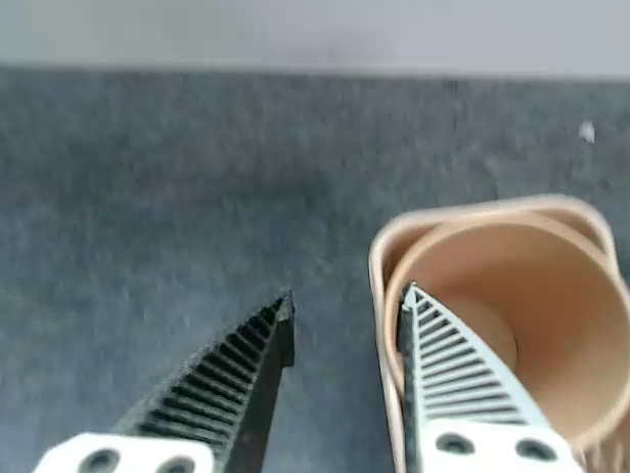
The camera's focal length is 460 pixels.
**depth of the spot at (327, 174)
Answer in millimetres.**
The depth is 343 mm.

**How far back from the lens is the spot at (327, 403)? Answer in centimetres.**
Depth: 28.5 cm.

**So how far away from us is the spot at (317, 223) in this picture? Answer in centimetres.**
Around 33.0 cm.

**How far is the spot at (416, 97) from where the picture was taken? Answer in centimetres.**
That's 35.8 cm.

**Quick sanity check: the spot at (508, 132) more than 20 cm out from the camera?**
yes

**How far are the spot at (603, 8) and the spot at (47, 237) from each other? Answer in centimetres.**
roughly 42.5 cm

